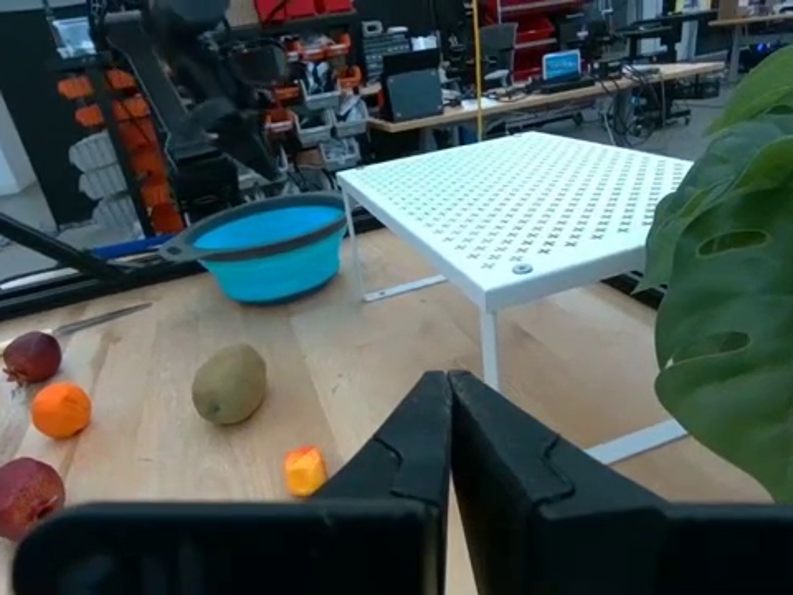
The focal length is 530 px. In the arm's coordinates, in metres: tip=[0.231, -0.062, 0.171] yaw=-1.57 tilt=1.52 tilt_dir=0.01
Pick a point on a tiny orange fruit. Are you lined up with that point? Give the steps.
Tiny orange fruit: at (61, 407)
Where the gripper would land, going straight down: below the image
Gap right in the image ≈ -0.293 m
Gap up in the image ≈ 0.250 m
Image right, in the arm's axes = (cos(yaw), sin(yaw)) = (cos(-1.57), sin(-1.57)) = (0.001, -1.000)
Image up, in the arm's axes = (-sin(yaw), cos(yaw)) = (1.000, 0.001)
Move = gap right × image right + gap up × image up = -0.293 × (0.001, -1.000) + 0.250 × (1.000, 0.001) = (0.250, 0.293) m
New position = tip + move = (0.231, -0.062) + (0.250, 0.293) = (0.481, 0.231) m
Distance to move = √(0.250² + 0.293²) = 0.385 m
Lined up (within 0.02 m)? 0.385 ≥ 0.02, so no
